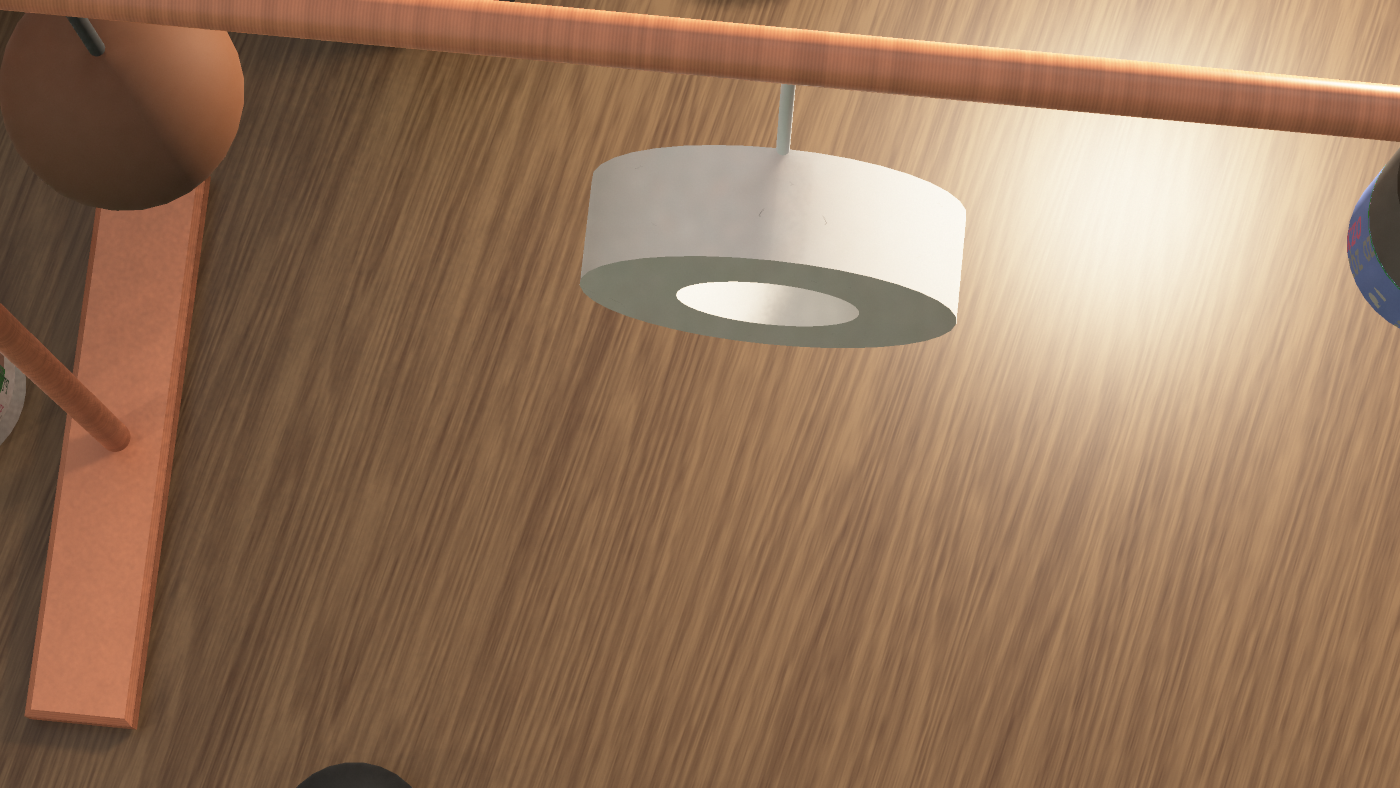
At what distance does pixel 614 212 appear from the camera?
525 mm

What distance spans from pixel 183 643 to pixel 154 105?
0.400 m

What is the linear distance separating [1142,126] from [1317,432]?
10.2 centimetres

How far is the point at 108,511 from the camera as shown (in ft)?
2.852

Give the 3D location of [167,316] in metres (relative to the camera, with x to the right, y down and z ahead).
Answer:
(-0.151, -0.022, 0.880)

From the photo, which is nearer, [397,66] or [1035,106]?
[1035,106]

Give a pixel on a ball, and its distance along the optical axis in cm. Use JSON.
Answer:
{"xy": [120, 108], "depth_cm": 49.5}

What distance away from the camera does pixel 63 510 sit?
869 millimetres

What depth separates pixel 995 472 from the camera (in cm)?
88.3

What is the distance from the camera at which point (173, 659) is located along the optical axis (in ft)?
2.865

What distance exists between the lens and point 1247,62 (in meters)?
0.906

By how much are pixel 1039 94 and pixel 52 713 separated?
18.91 inches

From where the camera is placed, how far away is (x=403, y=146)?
2.958 ft

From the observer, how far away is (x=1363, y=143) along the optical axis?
90.1 centimetres

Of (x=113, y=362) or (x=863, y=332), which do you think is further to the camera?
(x=113, y=362)

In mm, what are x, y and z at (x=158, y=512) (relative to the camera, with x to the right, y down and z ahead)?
(-152, 33, 871)

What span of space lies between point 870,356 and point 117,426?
0.213 m
